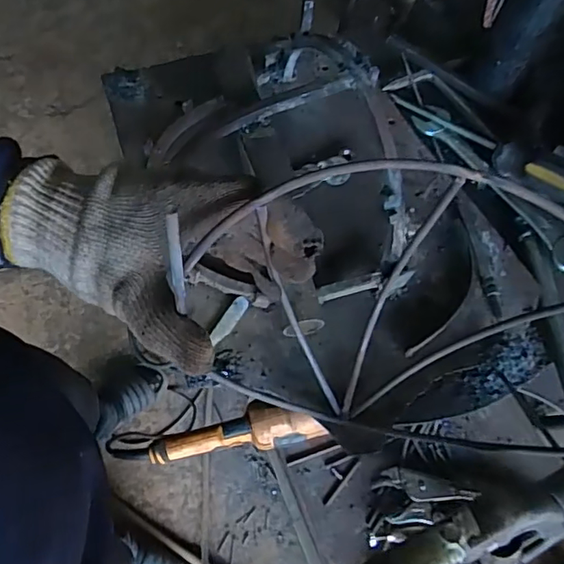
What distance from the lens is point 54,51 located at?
5.285 ft

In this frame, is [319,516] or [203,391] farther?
[203,391]

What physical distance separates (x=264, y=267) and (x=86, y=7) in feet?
6.204

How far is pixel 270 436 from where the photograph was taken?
663 mm

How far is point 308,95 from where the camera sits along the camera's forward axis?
39.4cm

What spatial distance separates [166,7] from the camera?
1.830 m

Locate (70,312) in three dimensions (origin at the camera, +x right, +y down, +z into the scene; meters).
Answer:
(-0.537, 0.076, 1.295)

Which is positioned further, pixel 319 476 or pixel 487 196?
pixel 319 476

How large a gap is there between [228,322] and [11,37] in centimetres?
186.4

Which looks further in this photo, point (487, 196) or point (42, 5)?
point (42, 5)

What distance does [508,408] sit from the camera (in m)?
0.768

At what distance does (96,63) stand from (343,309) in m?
1.562

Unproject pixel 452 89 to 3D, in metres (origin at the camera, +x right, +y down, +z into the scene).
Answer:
(0.182, -0.210, 0.578)

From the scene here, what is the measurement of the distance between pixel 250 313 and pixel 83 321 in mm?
974

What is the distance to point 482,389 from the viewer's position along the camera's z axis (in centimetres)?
45.4

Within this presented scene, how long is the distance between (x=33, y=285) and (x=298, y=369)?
3.616ft

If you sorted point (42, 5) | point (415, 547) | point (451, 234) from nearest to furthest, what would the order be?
point (415, 547), point (451, 234), point (42, 5)

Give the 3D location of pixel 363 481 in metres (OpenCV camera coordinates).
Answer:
(0.099, 0.249, 0.702)

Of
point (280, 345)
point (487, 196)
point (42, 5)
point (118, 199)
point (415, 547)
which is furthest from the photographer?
point (42, 5)

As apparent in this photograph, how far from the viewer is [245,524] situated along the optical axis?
1.144 m

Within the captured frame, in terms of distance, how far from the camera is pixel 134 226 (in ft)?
0.849

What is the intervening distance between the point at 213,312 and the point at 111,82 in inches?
10.59

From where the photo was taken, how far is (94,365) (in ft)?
4.045
